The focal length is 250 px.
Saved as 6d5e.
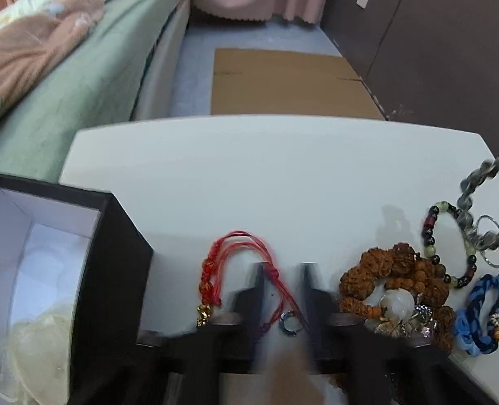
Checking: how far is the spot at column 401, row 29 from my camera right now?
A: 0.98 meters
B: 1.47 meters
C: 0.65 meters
C
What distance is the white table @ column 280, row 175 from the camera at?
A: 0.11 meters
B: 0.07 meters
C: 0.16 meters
C
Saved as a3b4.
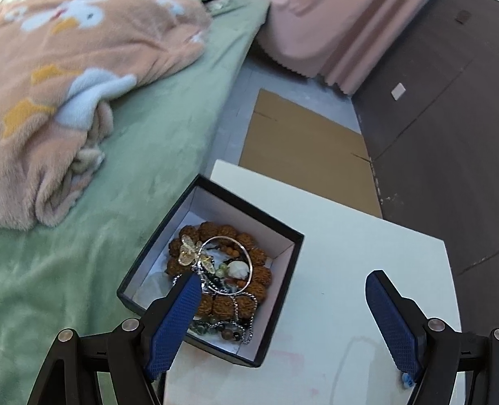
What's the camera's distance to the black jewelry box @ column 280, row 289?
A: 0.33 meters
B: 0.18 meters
B
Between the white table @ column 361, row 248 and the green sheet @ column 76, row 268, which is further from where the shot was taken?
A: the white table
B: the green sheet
A
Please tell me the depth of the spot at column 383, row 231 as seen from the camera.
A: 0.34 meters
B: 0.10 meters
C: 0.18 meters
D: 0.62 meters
A
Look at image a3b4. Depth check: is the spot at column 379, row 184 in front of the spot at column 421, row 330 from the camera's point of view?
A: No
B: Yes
A
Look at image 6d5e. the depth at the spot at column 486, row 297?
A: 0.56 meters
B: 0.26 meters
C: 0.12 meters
C
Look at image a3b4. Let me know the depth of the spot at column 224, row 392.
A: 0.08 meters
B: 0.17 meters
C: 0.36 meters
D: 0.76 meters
B
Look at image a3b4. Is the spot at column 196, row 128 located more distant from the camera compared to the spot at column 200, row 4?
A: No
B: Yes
A
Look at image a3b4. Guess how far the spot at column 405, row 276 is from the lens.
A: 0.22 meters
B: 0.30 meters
B
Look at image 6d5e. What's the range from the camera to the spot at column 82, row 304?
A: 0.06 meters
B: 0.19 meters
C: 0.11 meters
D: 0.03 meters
A
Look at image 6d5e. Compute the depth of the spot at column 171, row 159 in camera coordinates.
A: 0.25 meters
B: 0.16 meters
B
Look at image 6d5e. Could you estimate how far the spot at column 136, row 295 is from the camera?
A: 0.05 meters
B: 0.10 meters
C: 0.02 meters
B
